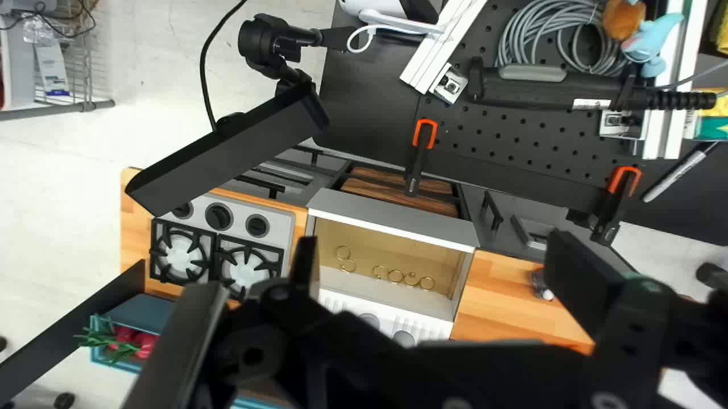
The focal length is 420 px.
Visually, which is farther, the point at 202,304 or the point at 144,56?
the point at 144,56

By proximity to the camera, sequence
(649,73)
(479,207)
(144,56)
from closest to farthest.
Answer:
1. (649,73)
2. (479,207)
3. (144,56)

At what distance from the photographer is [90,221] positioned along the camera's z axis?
160.1 centimetres

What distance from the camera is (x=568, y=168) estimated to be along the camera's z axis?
0.599 m

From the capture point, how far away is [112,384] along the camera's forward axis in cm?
195.6

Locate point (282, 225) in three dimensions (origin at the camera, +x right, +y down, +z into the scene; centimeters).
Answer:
(-16.4, 4.1, 84.3)

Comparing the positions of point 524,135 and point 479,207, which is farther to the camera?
point 479,207

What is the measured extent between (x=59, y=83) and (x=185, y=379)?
59.87 inches

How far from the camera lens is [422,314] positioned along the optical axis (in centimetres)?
86.1

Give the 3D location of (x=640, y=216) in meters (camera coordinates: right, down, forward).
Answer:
(0.406, 0.016, 0.615)

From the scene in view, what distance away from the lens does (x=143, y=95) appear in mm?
1397

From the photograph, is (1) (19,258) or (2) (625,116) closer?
(2) (625,116)

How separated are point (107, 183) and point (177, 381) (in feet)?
5.623

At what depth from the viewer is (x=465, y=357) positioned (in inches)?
3.63

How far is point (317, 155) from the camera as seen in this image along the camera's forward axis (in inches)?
49.67

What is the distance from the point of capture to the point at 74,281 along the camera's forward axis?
1.705m

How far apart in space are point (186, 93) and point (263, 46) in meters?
1.136

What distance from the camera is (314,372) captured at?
9.5cm

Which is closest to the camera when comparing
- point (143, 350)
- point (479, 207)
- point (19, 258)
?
point (143, 350)

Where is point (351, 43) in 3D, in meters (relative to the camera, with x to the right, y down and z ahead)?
(-0.016, -0.211, 0.542)

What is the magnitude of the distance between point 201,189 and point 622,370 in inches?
13.42

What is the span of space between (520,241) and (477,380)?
86.6 centimetres

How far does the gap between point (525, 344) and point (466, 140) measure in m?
0.536
